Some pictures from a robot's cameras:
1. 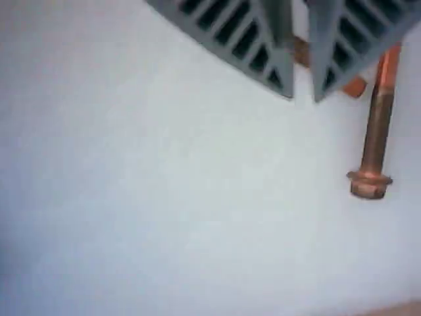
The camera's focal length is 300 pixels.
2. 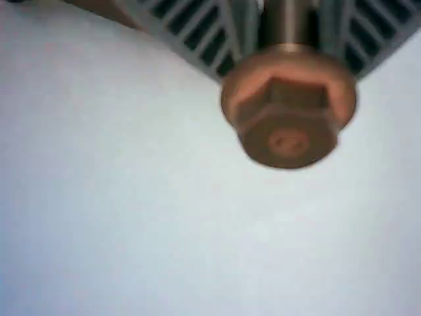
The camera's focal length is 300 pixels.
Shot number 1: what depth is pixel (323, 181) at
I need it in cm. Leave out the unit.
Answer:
28.0
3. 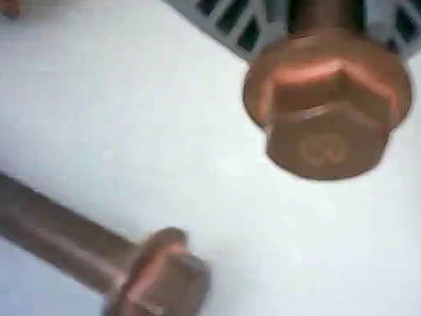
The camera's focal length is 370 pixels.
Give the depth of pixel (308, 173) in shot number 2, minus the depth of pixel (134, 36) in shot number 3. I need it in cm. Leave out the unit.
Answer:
2.9
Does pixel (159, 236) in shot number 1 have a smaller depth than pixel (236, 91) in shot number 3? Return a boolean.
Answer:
False
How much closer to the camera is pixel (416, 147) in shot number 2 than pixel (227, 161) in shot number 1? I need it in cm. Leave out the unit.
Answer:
12.1
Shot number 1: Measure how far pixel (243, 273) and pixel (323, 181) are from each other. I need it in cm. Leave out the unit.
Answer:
11.3
